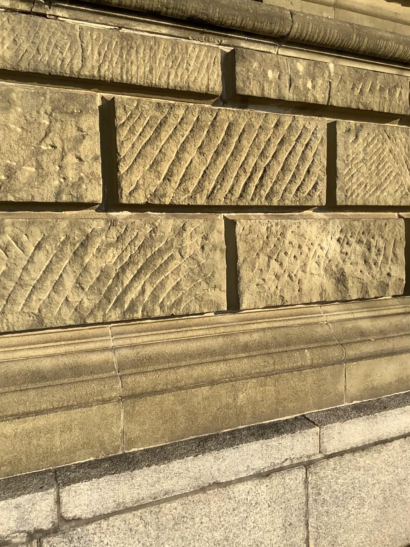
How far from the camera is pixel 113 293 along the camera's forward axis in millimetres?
1938

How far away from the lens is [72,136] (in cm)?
181

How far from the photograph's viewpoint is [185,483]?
1852 millimetres

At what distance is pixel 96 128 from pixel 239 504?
1.70m

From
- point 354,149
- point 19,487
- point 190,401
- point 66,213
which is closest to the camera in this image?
point 19,487

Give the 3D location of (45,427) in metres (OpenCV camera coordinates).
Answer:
(-0.61, 0.61, 1.74)

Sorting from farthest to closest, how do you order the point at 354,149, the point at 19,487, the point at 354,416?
the point at 354,149, the point at 354,416, the point at 19,487

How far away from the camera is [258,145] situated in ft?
7.15

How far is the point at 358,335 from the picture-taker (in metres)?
2.47

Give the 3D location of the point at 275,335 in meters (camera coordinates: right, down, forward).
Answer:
(0.36, 0.34, 2.30)

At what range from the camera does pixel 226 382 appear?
2080 mm

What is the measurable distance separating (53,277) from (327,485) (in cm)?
159

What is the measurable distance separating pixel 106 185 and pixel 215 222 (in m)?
0.52

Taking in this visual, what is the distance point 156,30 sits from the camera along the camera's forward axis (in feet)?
6.59

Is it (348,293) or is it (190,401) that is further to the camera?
(348,293)

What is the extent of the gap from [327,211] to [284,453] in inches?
48.6

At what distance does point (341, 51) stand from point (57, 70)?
1.51 metres

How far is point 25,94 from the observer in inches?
68.5

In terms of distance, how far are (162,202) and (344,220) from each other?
1.05 metres

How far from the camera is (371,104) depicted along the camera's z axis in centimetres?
245

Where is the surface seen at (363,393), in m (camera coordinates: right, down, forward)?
(0.85, 0.67, 2.42)

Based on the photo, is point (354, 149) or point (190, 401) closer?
point (190, 401)

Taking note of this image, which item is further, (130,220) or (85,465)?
(130,220)
